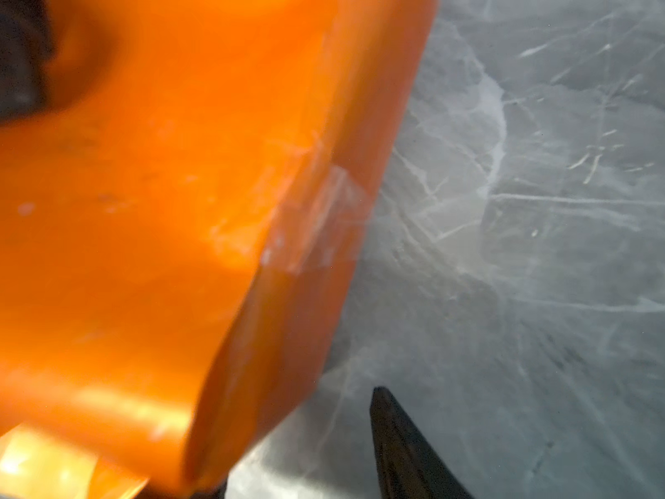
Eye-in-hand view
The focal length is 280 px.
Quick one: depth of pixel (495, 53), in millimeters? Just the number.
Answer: 134
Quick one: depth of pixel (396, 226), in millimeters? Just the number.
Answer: 125
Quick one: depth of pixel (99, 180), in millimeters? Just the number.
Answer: 46
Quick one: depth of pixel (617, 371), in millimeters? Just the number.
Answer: 115
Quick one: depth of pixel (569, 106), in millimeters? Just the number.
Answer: 129
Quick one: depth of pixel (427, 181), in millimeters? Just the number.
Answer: 127
